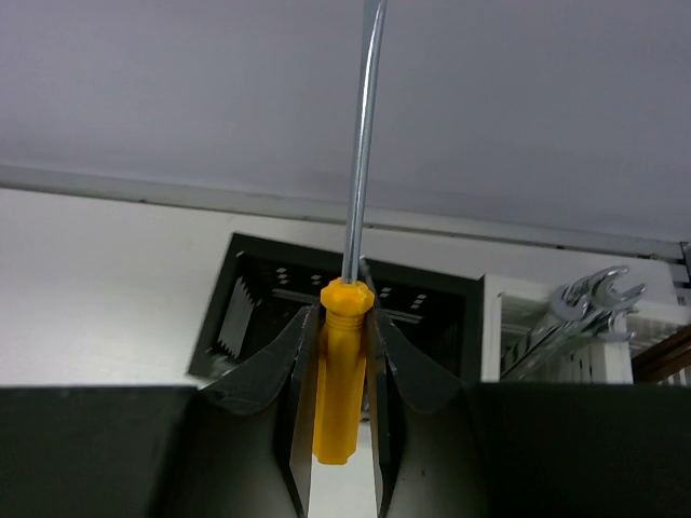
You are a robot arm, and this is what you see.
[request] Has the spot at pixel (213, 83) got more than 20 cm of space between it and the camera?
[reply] yes
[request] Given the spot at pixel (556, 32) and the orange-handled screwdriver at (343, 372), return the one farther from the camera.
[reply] spot at pixel (556, 32)
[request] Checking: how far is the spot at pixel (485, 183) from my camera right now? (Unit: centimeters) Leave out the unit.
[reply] 43.3
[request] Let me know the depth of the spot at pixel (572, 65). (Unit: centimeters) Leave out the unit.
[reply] 30.2
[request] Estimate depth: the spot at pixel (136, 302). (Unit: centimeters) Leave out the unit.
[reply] 41.7
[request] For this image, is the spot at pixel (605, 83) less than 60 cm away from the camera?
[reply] yes
